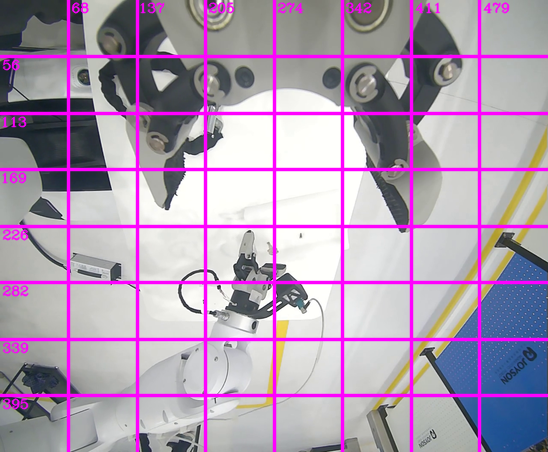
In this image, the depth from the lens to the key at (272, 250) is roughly 57 cm.
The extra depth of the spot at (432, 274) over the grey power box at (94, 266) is 47 cm.
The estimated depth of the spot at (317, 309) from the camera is 73 cm.
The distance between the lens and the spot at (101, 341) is 161 cm.
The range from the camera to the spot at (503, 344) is 151 cm.
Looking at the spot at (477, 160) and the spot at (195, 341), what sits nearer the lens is the spot at (477, 160).
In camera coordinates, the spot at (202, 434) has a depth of 265 cm.
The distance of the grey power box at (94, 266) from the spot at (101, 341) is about 93 cm.
